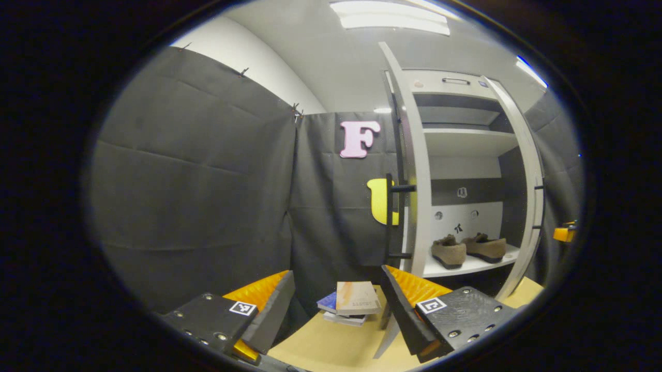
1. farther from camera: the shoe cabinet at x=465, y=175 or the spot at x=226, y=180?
The spot at x=226, y=180.
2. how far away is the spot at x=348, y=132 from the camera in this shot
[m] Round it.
1.19 m.
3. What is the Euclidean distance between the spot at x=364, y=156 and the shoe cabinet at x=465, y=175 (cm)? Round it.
70 cm.
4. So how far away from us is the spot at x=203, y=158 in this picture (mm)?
540 mm.
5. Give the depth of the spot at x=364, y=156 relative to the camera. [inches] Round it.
44 in.
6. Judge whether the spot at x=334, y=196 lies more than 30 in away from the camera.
Yes.
